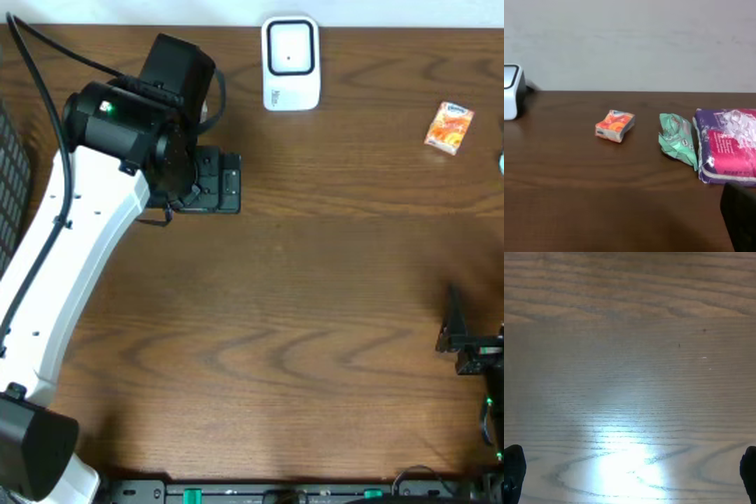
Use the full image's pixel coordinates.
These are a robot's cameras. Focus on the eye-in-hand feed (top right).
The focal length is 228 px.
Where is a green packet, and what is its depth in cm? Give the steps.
Position in the image: (677, 139)
Opposite edges: (660, 145), (692, 140)
Size in pixels = sqrt((692 - 660)^2 + (145 - 140)^2) = 32 px
Real size: about 5.4 cm
Depth = focal length * real size / size in pixels = 228 * 5.4 / 32 = 38.5 cm
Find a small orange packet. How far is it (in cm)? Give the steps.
Position in the image: (616, 126)
Opposite edges: (600, 121), (629, 129)
Size in pixels = sqrt((629 - 600)^2 + (129 - 121)^2) = 30 px
Real size: about 5.4 cm
Depth = focal length * real size / size in pixels = 228 * 5.4 / 30 = 41.0 cm
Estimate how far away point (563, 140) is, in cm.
42.6
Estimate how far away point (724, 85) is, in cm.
61.1
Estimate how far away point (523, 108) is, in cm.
53.6
